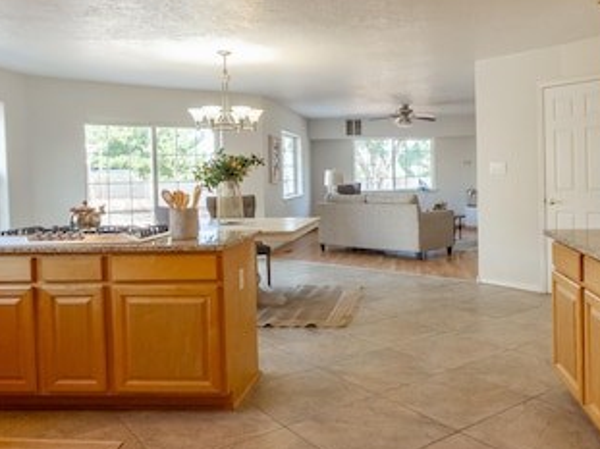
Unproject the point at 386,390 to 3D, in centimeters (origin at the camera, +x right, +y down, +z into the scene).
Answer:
(51, 93, 322)

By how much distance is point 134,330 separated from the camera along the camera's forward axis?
3.05m

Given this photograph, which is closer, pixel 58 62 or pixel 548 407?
pixel 548 407

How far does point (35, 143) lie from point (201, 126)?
7.16 ft

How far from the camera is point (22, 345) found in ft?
10.4

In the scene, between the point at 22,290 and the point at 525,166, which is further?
the point at 525,166

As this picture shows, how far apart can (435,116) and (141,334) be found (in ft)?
29.5

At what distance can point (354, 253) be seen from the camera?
8.36m

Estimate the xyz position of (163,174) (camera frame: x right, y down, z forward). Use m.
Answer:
(-1.83, -0.72, 7.88)

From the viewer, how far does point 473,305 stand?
496 cm

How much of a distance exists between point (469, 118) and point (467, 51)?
6499 mm

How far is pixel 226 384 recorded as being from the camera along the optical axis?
3.02 m

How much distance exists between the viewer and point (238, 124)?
18.1ft

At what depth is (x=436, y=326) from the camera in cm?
439

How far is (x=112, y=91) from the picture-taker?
7318 millimetres

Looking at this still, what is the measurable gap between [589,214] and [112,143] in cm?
579

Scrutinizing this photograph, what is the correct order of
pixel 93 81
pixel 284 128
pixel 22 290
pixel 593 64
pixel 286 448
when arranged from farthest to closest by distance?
pixel 284 128 → pixel 93 81 → pixel 593 64 → pixel 22 290 → pixel 286 448

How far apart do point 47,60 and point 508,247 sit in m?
5.01

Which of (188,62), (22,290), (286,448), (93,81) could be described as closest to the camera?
(286,448)

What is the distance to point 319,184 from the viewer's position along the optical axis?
12501 millimetres

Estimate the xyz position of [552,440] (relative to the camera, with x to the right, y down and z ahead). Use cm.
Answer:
(116, 98, 251)

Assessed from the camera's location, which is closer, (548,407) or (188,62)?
(548,407)

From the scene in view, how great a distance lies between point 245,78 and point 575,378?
534 cm
